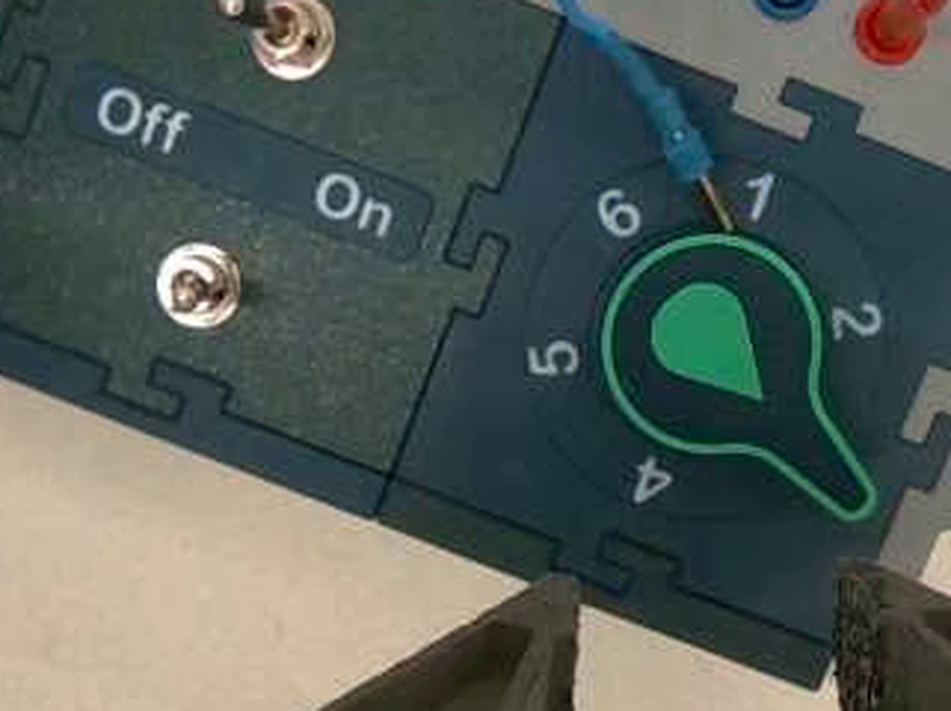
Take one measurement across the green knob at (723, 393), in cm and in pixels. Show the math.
True span ~ 3.7 cm
Edge pixels: (631, 422), (823, 363)
Apparent span = sqrt((823 - 631)**2 + (422 - 363)**2) = 201 px
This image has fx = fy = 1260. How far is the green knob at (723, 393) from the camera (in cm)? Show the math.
Depth = focal length * true span / apparent span = 1260 * 3.7 / 201 = 23.2 cm
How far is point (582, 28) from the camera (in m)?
0.248
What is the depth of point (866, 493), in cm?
23.6
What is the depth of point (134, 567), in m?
0.349
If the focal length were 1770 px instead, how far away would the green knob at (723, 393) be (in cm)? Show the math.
Depth = focal length * true span / apparent span = 1770 * 3.7 / 201 = 32.6 cm
